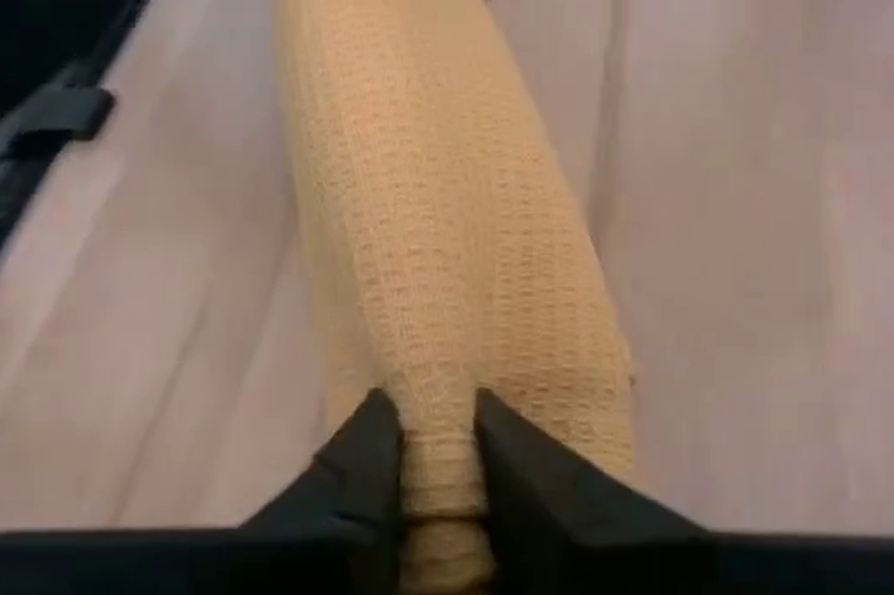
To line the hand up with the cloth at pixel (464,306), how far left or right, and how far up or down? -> Right by 0.4 centimetres, then up by 2.0 centimetres.
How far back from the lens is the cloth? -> Approximately 10.5 centimetres.
